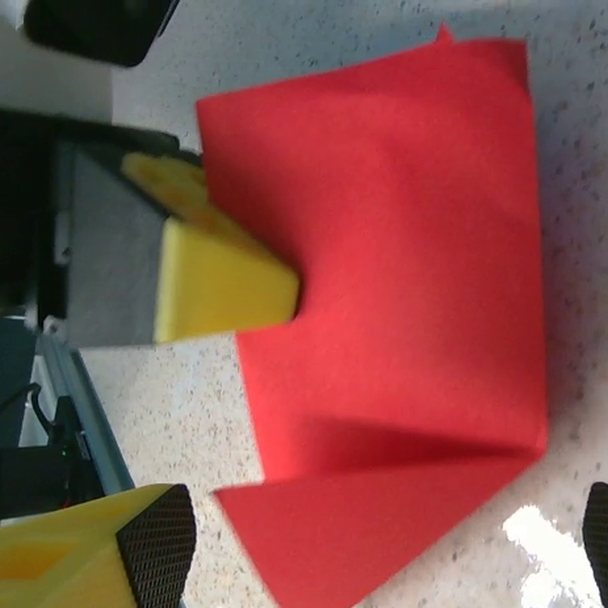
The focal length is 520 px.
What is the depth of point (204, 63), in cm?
35.9
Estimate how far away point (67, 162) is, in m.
0.14
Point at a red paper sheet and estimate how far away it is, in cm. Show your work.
Pixel: (386, 171)
Endpoints: (364, 64), (388, 576)
Size in the image = √((388 − 364)² + (576 − 64)²) = 513 px
Real size ≈ 14.0 cm
Depth = focal length × real size / size in the image = 520 × 14.0 / 513 = 14.2 cm
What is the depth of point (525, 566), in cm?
14.8
